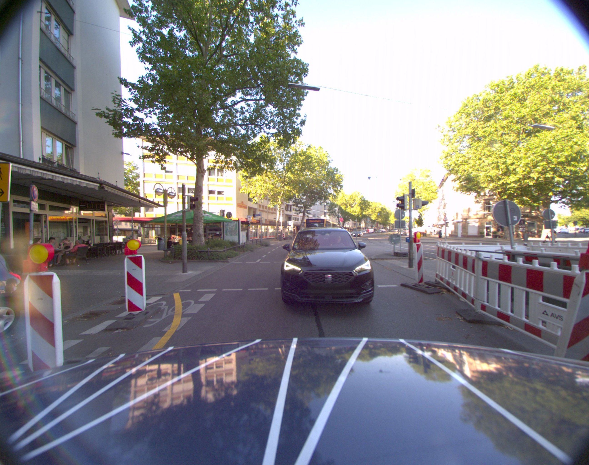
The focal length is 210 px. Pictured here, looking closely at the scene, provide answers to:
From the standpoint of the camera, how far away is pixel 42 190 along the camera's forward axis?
921cm

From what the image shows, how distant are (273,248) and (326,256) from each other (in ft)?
48.6

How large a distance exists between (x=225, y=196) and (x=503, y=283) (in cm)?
3278

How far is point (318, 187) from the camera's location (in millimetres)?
41897

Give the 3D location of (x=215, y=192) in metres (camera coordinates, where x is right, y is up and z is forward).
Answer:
(-12.42, 6.51, 31.90)

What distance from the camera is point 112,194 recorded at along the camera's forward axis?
9790mm

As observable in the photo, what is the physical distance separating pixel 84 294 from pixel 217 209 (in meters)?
27.2

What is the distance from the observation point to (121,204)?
1442 cm

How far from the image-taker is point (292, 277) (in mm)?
3841

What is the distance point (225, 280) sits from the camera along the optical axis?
7304 mm

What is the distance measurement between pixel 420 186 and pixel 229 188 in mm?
45288

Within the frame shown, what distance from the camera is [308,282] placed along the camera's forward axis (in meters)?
3.54

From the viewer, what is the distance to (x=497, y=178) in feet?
79.7

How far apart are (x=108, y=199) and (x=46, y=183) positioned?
442 centimetres

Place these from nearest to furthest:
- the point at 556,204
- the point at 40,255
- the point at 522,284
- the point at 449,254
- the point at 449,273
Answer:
the point at 522,284 → the point at 449,273 → the point at 449,254 → the point at 40,255 → the point at 556,204

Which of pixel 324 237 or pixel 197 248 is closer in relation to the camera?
pixel 324 237

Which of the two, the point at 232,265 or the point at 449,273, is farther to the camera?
the point at 232,265

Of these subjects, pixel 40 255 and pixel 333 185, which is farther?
pixel 333 185

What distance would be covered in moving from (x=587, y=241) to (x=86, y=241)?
50.6 metres

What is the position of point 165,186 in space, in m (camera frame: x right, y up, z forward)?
(-18.41, 6.83, 29.35)

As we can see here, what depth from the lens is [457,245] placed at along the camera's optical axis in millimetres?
21215

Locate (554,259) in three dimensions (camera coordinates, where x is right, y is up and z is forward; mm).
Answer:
(5814, -550, 4652)

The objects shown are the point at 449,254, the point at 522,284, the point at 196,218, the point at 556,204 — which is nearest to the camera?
the point at 522,284
